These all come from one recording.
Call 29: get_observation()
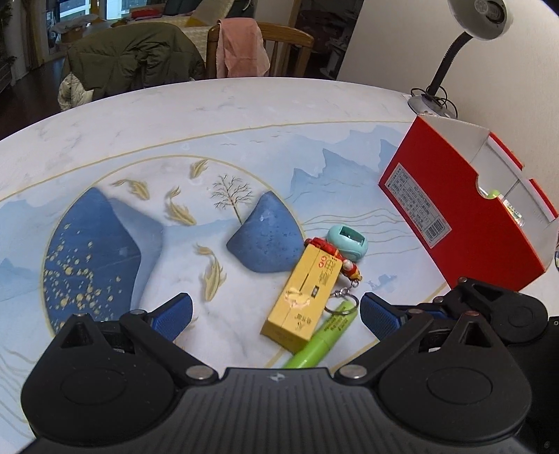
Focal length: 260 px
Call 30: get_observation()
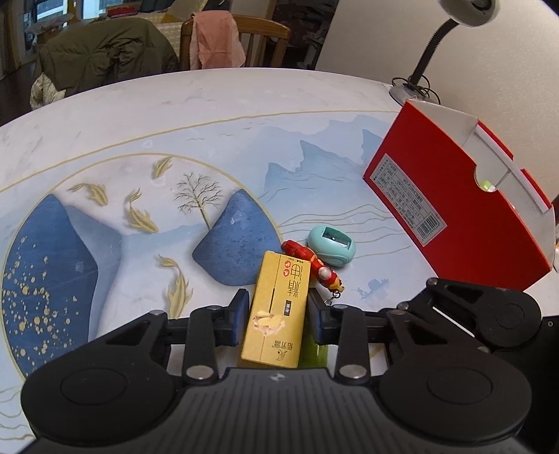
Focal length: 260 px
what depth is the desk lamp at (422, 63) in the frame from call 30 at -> 49.7 cm
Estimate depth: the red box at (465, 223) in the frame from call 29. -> 21.6 cm
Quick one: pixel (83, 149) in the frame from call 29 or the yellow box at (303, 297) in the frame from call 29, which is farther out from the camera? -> pixel (83, 149) in the frame from call 29
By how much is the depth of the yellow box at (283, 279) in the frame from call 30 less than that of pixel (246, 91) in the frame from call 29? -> 25.9 cm
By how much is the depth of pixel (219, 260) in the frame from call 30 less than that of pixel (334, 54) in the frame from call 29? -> 247.5 cm
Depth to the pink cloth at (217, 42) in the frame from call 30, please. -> 77.2 cm
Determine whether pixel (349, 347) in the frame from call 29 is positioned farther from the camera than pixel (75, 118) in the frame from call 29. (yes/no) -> no
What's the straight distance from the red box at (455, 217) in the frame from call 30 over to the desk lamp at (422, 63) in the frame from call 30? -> 55.8 cm
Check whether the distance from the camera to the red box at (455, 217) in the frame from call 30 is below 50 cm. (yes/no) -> yes
